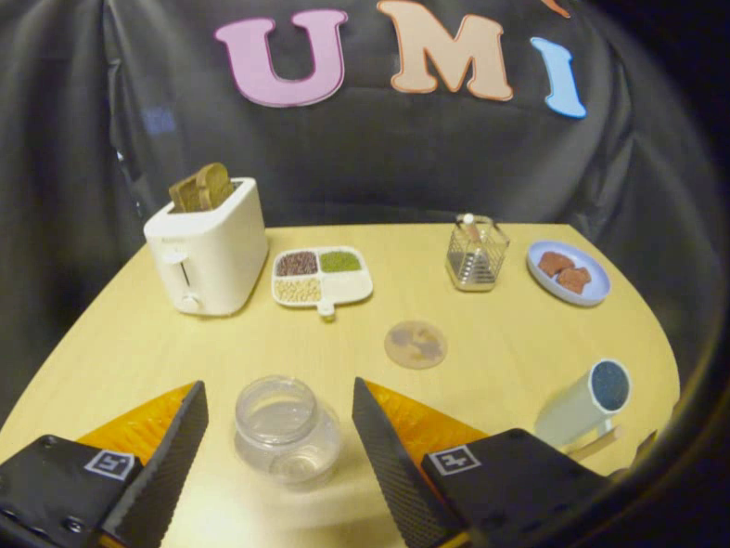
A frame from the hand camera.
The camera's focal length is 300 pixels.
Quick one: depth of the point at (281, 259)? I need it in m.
0.491 m
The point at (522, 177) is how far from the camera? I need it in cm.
75.3 cm
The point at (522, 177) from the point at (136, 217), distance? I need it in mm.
1070 mm
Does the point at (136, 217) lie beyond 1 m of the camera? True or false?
false
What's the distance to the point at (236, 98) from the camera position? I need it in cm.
53.3 cm
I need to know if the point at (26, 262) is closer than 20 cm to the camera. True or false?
false
